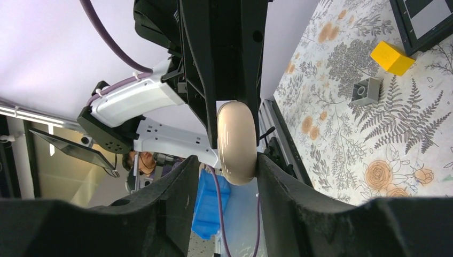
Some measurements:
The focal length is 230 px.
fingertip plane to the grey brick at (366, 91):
18 cm.
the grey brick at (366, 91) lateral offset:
Right by 20 cm.
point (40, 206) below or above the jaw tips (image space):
Below.
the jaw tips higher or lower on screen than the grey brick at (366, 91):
Lower.
